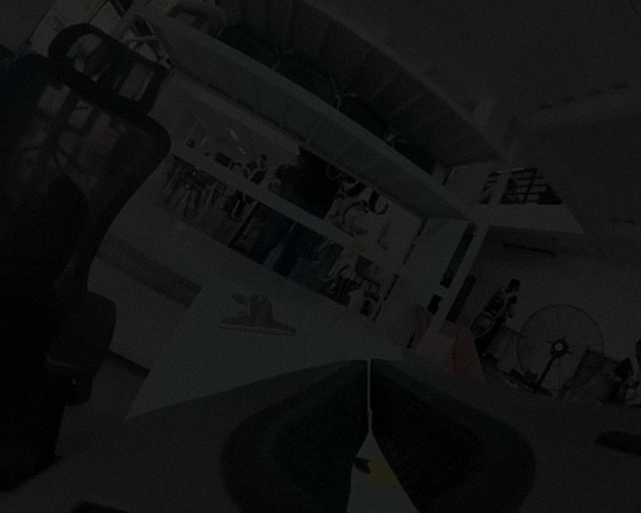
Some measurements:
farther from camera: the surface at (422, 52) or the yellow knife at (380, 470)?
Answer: surface at (422, 52)
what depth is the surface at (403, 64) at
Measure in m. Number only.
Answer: 0.96
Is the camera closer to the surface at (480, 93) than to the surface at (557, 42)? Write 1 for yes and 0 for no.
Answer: 0
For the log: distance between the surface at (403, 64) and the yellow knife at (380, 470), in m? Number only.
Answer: 1.40
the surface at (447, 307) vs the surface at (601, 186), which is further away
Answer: surface at (601, 186)
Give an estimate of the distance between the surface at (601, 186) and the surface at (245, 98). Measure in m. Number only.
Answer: 3.74
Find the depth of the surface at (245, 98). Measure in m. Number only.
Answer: 1.31
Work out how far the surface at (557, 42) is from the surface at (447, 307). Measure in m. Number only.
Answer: 2.09
